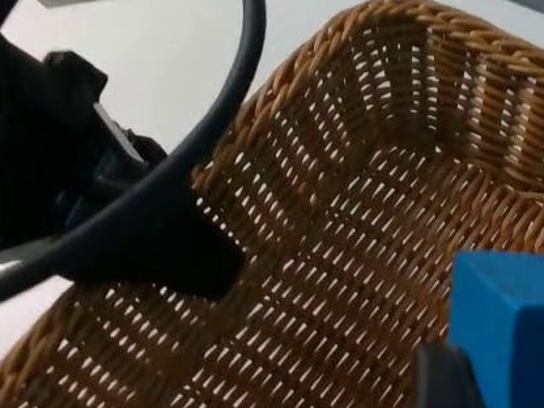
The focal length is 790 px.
What's the range from the camera to the basket at column 340, row 283 in inches? No need to be exact.
16

What's the range from the camera to the surface at column 169, row 132 in inches? No need to be exact.
21

What's the range from the camera to the surface at column 339, row 382 in inches? No need to be exact.
15

